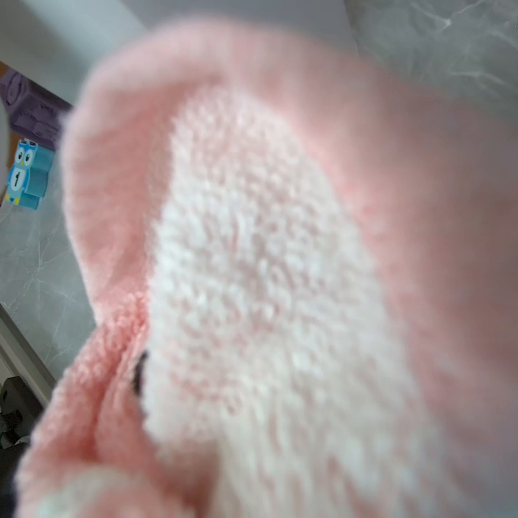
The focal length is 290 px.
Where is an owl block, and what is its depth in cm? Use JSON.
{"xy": [30, 168], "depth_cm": 32.5}
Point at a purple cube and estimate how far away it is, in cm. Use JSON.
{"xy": [33, 105], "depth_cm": 28.3}
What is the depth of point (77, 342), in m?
0.274
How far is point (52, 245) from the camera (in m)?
0.315
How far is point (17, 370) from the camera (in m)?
0.318
